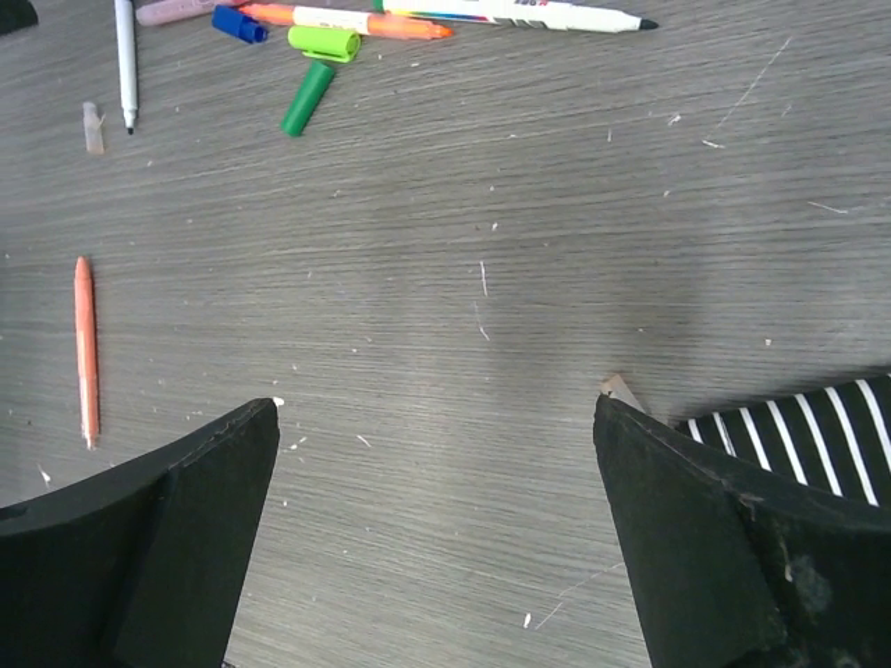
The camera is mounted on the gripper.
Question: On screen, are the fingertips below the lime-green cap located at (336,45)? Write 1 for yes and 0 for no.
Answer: 1.

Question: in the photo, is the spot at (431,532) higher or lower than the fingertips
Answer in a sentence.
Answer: In the photo, the spot at (431,532) appears lower than the fingertips.

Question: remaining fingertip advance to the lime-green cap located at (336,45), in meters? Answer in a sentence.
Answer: Counting only the direction the gripper points, the lime-green cap located at (336,45) is ahead of the jaw tips by 0.209m.

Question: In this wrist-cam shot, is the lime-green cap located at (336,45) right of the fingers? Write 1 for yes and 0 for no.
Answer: 0

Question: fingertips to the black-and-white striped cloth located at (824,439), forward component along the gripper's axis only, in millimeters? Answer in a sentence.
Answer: Along the gripper's pointing direction, the black-and-white striped cloth located at (824,439) lies ahead of the fingertips by 15mm.

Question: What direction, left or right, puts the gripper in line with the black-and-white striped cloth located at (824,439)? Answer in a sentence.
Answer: The lateral correction needed for the black-and-white striped cloth located at (824,439) is to the right.

